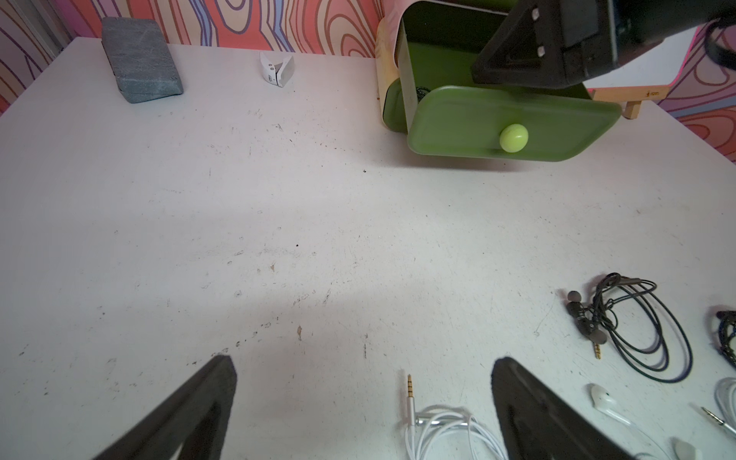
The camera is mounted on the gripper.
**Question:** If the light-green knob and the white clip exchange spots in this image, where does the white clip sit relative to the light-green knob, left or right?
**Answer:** right

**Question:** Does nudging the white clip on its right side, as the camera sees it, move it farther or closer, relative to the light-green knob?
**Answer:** farther

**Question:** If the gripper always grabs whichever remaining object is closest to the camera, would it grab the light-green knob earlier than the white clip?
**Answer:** yes

